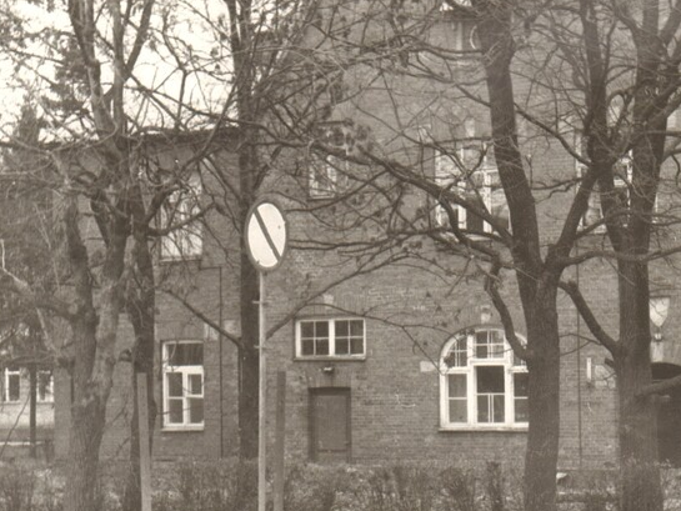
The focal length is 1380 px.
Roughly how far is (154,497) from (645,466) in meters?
6.79

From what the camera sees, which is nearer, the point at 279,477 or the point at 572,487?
the point at 279,477

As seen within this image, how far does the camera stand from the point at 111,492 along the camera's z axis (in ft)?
68.4

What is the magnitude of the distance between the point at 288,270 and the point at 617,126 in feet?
42.7

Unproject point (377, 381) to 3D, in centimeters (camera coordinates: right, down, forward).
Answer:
(82, 276, 3020)

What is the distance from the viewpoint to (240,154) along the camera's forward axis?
17.3m

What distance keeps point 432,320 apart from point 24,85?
16158 millimetres

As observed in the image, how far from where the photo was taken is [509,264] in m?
14.1

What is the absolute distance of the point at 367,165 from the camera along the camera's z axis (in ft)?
45.0

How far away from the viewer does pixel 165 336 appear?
33035mm

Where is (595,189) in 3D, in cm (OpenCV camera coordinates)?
(291, -76, 1581)

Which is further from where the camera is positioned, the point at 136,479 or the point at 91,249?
the point at 91,249

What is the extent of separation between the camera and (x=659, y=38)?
1431cm

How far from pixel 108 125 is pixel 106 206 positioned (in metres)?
0.85

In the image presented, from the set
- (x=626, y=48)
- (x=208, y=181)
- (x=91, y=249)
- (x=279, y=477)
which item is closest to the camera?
(x=279, y=477)

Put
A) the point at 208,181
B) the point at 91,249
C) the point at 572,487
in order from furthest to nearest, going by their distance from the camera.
the point at 91,249
the point at 208,181
the point at 572,487

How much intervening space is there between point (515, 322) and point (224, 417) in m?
7.64

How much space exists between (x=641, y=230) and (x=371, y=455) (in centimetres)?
1393

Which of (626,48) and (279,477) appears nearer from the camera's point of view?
(279,477)

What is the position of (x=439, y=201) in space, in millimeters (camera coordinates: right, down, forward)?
(1014, -552, 14226)

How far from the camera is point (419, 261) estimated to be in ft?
93.3

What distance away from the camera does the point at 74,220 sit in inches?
561

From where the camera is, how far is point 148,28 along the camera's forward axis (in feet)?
46.3
